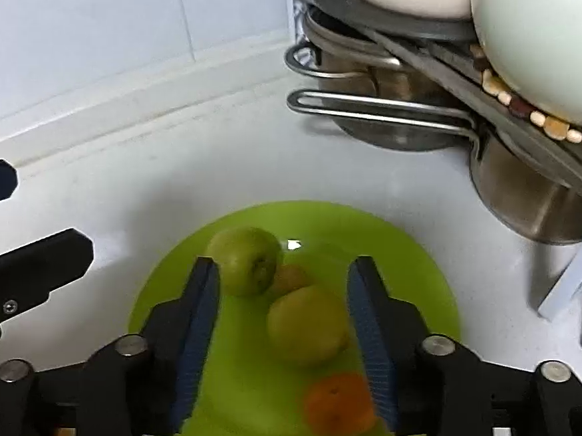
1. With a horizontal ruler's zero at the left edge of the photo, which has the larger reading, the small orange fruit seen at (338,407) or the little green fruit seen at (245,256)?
the small orange fruit
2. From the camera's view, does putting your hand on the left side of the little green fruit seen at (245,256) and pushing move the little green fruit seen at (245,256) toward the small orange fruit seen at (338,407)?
yes
